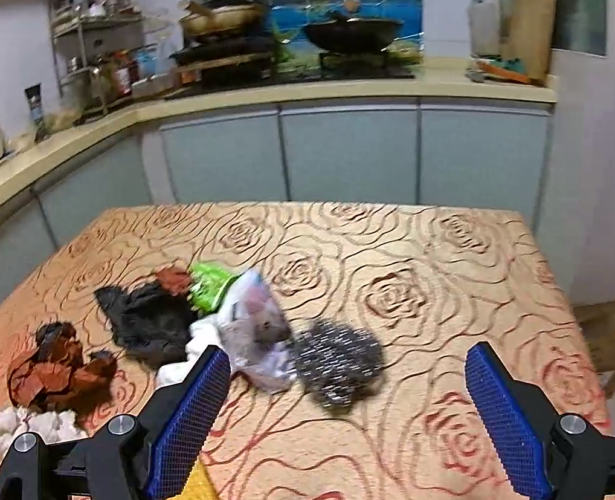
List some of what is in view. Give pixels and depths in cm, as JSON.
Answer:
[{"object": "green scrap", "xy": [209, 285], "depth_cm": 33.2}, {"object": "steel scourer", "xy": [336, 360], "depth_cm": 21.8}, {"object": "crumpled brown wrapper", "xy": [55, 372], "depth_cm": 21.0}, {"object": "rose-patterned cloth", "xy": [412, 269], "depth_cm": 34.7}, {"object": "white printed bag", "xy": [255, 327], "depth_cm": 22.7}]

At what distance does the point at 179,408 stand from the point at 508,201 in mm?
1077

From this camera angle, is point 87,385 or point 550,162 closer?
point 87,385

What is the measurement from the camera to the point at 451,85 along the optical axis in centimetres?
82.0

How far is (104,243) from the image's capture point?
18.81 inches

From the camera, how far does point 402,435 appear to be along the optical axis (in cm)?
20.4

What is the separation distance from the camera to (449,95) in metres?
0.834

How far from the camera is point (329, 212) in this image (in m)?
0.466

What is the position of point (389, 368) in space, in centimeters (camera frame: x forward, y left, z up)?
(25.1, -5.8, -8.4)

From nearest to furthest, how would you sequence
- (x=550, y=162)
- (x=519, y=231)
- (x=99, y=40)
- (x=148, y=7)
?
(x=519, y=231)
(x=550, y=162)
(x=99, y=40)
(x=148, y=7)

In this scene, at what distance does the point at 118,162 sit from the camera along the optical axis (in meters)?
0.914

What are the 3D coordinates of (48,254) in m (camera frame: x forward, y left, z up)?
(0.658, 0.562, -0.007)

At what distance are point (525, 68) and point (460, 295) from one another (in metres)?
0.886

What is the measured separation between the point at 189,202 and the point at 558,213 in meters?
1.069

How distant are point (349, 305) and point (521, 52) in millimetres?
996

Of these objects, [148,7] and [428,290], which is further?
[148,7]

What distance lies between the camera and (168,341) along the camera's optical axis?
25.9 centimetres

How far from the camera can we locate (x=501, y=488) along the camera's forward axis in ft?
0.518
